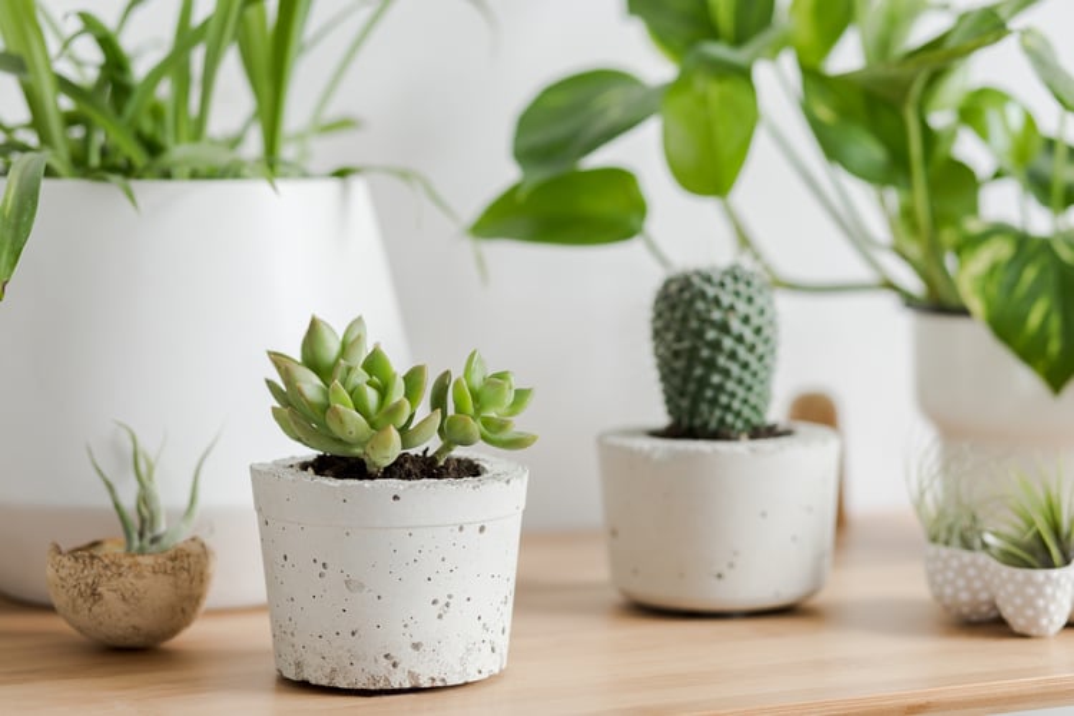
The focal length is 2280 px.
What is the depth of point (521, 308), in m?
1.10
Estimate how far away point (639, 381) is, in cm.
113.0
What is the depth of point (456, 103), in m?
1.08
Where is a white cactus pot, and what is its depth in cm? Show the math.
Pixel: (388, 574)
Endpoints: (265, 572), (514, 574)
Apparent size = √((514 - 265)² + (574 - 572)²) = 249 px
True size ≈ 8.6 cm
Depth = focal length · true size / apparent size = 2280 · 8.6 / 249 = 78.7 cm
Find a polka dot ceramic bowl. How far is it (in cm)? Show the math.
Pixel: (961, 582)
Endpoints: (930, 544), (990, 619)
Apparent size = √((990 - 930)² + (619 - 544)²) = 96 px
True size ≈ 3.7 cm
Depth = focal length · true size / apparent size = 2280 · 3.7 / 96 = 87.9 cm
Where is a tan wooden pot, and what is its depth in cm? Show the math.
Pixel: (129, 590)
Endpoints: (49, 592), (208, 589)
Apparent size = √((208 - 49)² + (592 - 589)²) = 159 px
True size ≈ 5.7 cm
Depth = focal length · true size / apparent size = 2280 · 5.7 / 159 = 81.7 cm
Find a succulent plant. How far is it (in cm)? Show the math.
Pixel: (385, 400)
Endpoints: (268, 383), (534, 437)
Apparent size = √((534 - 268)² + (437 - 383)²) = 271 px
True size ≈ 9.3 cm
Depth = focal length · true size / apparent size = 2280 · 9.3 / 271 = 78.2 cm
